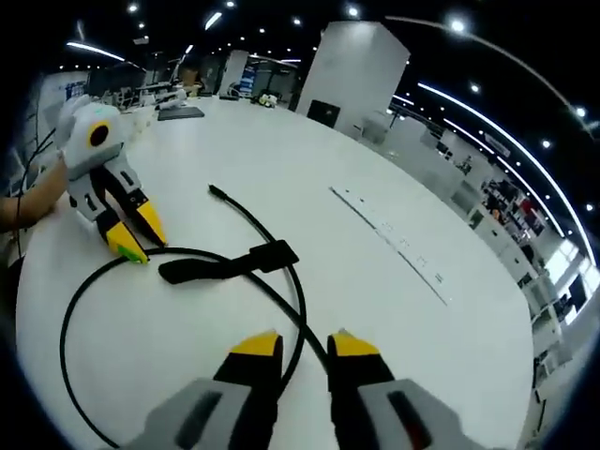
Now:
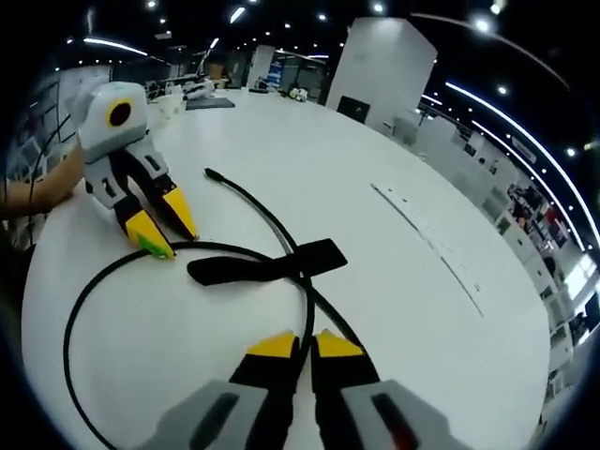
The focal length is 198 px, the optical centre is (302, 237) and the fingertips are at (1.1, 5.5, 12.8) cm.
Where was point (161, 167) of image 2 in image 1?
[135, 182]
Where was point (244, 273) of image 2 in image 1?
[205, 272]
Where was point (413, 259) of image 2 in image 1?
[368, 254]
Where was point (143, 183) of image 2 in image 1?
[120, 197]
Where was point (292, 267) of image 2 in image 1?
[248, 266]
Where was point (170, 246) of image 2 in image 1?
[144, 252]
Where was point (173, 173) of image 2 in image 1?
[146, 185]
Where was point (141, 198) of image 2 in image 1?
[118, 210]
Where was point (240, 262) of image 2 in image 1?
[202, 263]
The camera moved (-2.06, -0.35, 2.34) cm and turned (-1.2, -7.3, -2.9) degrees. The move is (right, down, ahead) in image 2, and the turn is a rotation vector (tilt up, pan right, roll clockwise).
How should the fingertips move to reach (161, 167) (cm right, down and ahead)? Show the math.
In image 1: (135, 182)
Lens distortion: too large to triangulate
Depth by eye ≈ 14.6 cm
Right of the camera ≈ -13.6 cm
Down from the camera ≈ -6.8 cm
From the fingertips = (right, down, depth) - fingertips = (-13.6, -6.8, 14.6) - (1.1, 5.5, 12.8) = (-14.7, -12.3, 1.8) cm
Between the fingers? no
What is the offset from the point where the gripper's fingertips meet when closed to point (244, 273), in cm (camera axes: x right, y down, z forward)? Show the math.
In image 1: (205, 272)
Lens distortion: too large to triangulate
Depth by eye ≈ 14.0 cm
Right of the camera ≈ -4.3 cm
Down from the camera ≈ 2.6 cm
From the fingertips = (right, down, depth) - fingertips = (-4.3, 2.6, 14.0) - (1.1, 5.5, 12.8) = (-5.4, -2.9, 1.2) cm
Between the fingers? no
